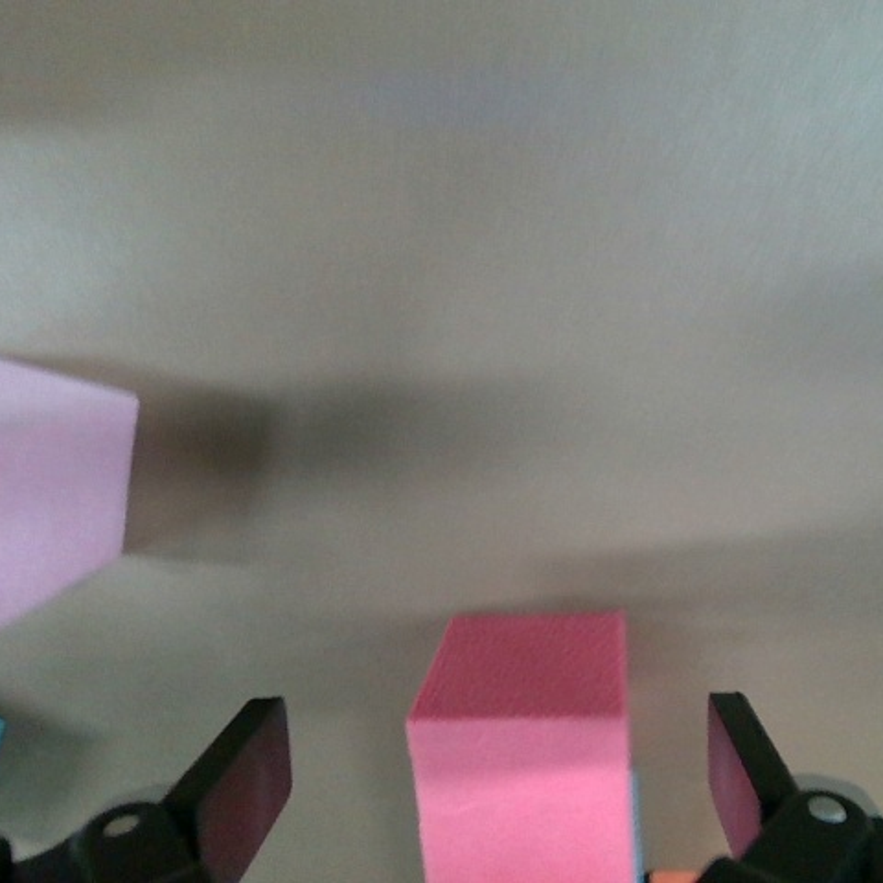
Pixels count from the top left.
| jaws-to-pink block at column 43, row 440 translation | Left: 133 mm, up: 56 mm, forward: 45 mm |
